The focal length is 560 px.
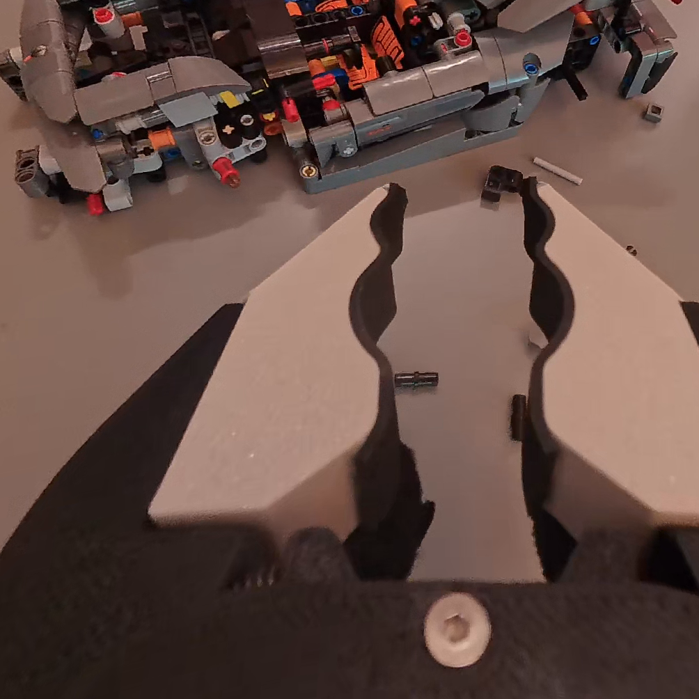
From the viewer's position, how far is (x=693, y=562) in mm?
57

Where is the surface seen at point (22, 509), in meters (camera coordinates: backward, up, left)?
(-0.217, -0.045, 0.096)

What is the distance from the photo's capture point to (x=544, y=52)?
0.646 ft

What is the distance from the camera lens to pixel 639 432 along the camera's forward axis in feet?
0.225

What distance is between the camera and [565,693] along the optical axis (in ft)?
0.161

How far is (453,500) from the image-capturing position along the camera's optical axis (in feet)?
0.667

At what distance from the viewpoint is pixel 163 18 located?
0.769 ft

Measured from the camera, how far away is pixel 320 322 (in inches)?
3.62

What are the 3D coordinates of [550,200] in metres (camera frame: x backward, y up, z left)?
(-0.111, 0.033, -0.044)

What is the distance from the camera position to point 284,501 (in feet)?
0.232

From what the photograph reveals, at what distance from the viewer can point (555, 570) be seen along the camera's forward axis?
7.67 inches

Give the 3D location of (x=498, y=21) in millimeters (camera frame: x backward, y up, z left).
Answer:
(-184, 123, -57)
